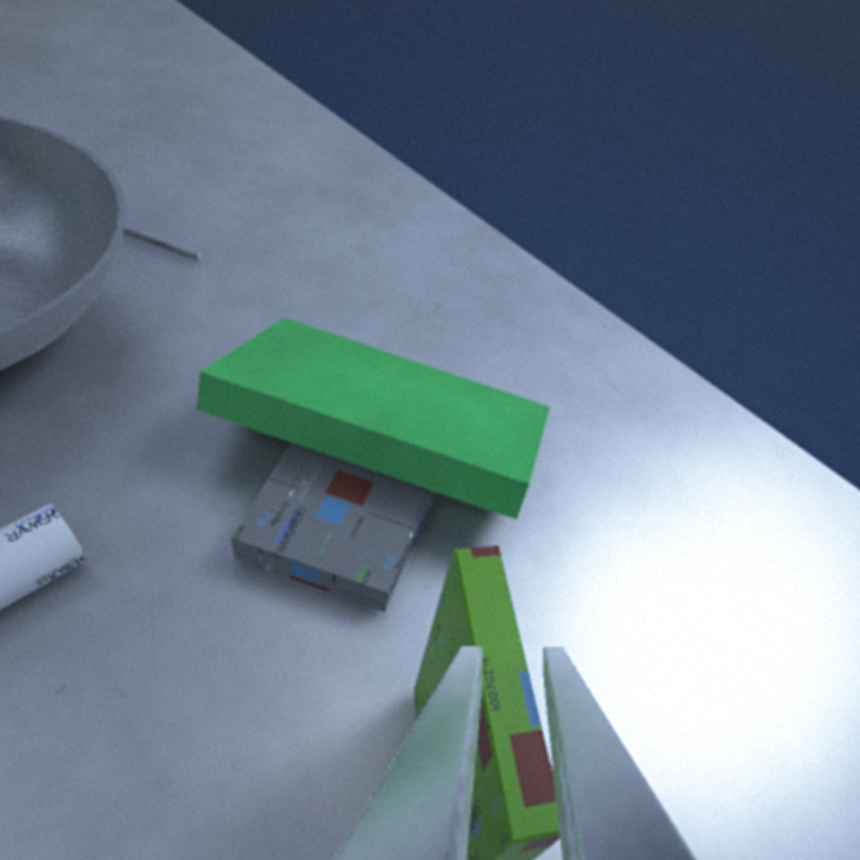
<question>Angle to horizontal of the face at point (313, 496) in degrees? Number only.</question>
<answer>0</answer>
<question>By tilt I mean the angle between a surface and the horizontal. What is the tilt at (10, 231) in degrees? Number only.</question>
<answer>33</answer>
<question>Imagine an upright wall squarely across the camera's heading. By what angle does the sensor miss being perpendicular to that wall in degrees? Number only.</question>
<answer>40</answer>
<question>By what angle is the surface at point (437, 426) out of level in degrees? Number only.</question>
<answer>21</answer>
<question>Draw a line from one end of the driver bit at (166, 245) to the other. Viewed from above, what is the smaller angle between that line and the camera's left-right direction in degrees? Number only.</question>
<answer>22</answer>
